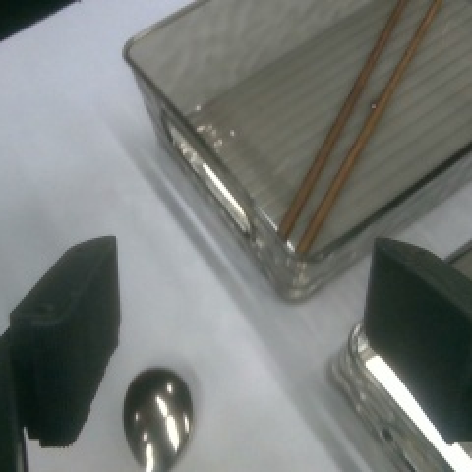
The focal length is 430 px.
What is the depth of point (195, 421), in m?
0.221
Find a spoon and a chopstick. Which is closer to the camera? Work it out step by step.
Spoon: pixel (160, 402), depth ≈ 21.4 cm
Chopstick: pixel (345, 172), depth ≈ 26.0 cm
Compare the depths: 21.4 < 26.0
Closer to the camera: spoon
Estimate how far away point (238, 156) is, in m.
0.279
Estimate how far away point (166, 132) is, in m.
0.251
